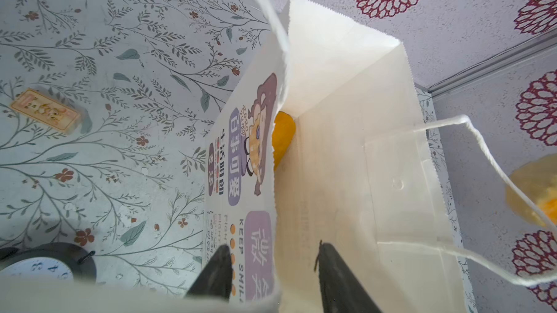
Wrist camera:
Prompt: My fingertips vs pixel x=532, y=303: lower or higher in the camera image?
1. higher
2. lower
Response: 1

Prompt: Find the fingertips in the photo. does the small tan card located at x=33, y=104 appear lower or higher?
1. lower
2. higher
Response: 2

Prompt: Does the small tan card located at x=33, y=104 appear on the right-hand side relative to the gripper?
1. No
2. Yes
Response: 1

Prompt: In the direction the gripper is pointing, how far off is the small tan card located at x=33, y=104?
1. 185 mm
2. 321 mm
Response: 1

